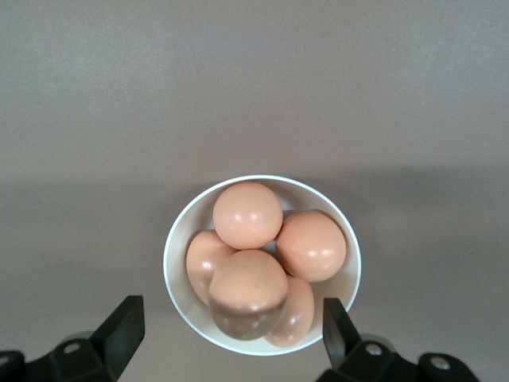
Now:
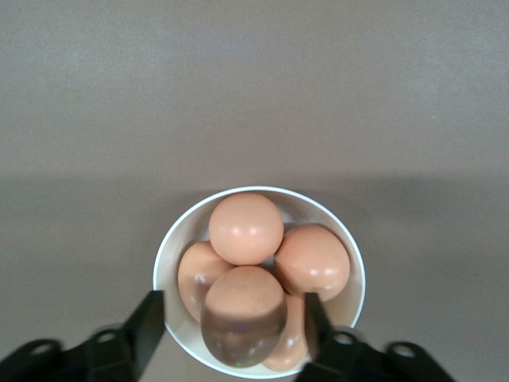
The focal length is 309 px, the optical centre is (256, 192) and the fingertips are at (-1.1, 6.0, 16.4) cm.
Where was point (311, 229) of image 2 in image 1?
[309, 215]
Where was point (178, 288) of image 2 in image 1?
[187, 274]
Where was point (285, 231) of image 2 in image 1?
[284, 217]
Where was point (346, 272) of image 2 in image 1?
[343, 253]
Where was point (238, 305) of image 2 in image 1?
[241, 284]
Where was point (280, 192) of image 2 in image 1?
[279, 180]
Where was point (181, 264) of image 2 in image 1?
[189, 251]
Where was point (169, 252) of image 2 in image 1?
[177, 241]
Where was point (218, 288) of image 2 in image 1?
[222, 270]
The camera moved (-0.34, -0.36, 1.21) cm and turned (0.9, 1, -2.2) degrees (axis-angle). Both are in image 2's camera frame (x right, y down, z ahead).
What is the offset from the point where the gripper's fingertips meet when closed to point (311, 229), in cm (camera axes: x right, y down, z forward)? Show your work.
Same point in image 1: (309, 215)
Lens distortion: small
With the camera's turn undone = (309, 215) rotated by (-0.9, -1, 2.2) degrees = (303, 222)
Parallax in x = 303 − 311 = -8 px, too small to triangulate
Depth ≈ 17.6 cm
Right of the camera = (x − centre x) × depth ÷ focal length = (311 − 256) × 17.6 ÷ 309 = 3.1 cm
Down from the camera = (y − centre y) × depth ÷ focal length = (229 − 192) × 17.6 ÷ 309 = 2.1 cm
Offset = (right, down, depth) − fingertips = (3.1, 2.1, 17.6) − (-1.1, 6.0, 16.4) = (4.2, -3.9, 1.2) cm
Is that point where the fingertips would close? no
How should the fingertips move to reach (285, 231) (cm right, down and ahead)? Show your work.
Same point in image 1: (284, 217)
Lens distortion: small
With the camera's turn undone = (284, 217) rotated by (-0.9, -1, 2.2) degrees = (278, 223)
Parallax in y = 223 − 231 = -8 px, too small to triangulate
Depth ≈ 19.4 cm
Right of the camera = (x − centre x) × depth ÷ focal length = (285 − 256) × 19.4 ÷ 309 = 1.8 cm
Down from the camera = (y − centre y) × depth ÷ focal length = (231 − 192) × 19.4 ÷ 309 = 2.4 cm
Offset = (right, down, depth) − fingertips = (1.8, 2.4, 19.4) − (-1.1, 6.0, 16.4) = (2.9, -3.6, 3.0) cm
Is that point where the fingertips would close? no
